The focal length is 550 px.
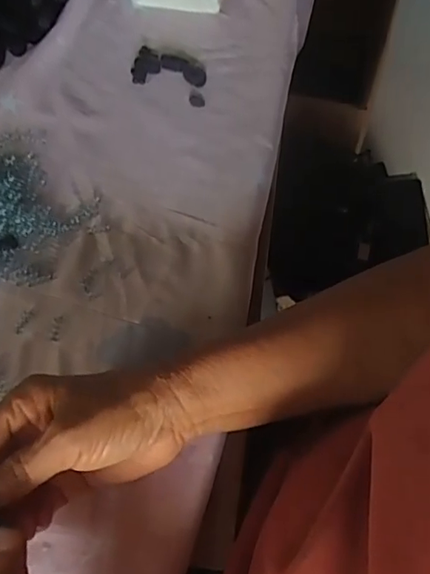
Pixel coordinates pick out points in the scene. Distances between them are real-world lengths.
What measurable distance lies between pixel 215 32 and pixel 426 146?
117.5 centimetres

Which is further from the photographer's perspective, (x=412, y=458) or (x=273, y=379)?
(x=273, y=379)

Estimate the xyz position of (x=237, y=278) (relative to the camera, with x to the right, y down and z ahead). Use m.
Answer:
(0.017, -0.007, 0.401)

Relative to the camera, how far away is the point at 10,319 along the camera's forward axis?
40.3cm

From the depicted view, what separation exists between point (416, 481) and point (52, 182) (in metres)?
0.35

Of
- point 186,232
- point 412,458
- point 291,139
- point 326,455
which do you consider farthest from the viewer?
point 291,139

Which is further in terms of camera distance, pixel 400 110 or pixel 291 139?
pixel 400 110

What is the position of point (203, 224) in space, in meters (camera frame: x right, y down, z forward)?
(-0.008, -0.048, 0.423)

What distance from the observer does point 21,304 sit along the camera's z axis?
1.338ft

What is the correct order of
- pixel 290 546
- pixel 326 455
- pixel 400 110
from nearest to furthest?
pixel 290 546 < pixel 326 455 < pixel 400 110

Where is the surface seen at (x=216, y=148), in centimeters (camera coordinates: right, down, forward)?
(0.2, -11.4, 45.1)

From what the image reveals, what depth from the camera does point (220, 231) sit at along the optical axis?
16.41 inches

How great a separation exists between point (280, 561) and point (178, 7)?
18.54 inches

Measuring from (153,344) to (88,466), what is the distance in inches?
4.28

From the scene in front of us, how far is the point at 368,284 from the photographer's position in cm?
34.3

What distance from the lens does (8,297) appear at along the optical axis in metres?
0.41

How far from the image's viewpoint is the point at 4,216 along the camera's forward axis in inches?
16.63

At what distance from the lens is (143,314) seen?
0.40 metres

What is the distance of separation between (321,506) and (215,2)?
17.34 inches

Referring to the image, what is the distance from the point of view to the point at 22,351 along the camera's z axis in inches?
15.49

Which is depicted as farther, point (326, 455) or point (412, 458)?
point (326, 455)

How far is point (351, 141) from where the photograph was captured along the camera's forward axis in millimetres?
751

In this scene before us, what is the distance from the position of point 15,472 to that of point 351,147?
62.1 centimetres
